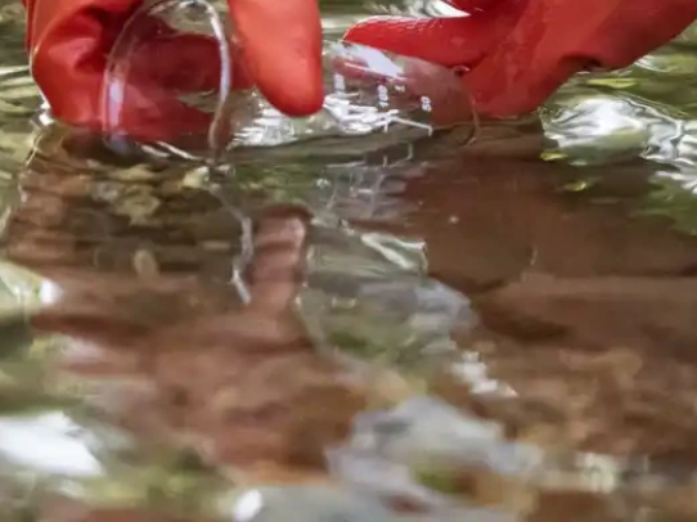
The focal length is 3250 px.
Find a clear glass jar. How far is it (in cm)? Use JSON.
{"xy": [229, 113], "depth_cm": 121.7}
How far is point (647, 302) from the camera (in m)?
1.11
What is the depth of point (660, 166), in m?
1.23
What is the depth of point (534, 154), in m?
1.24
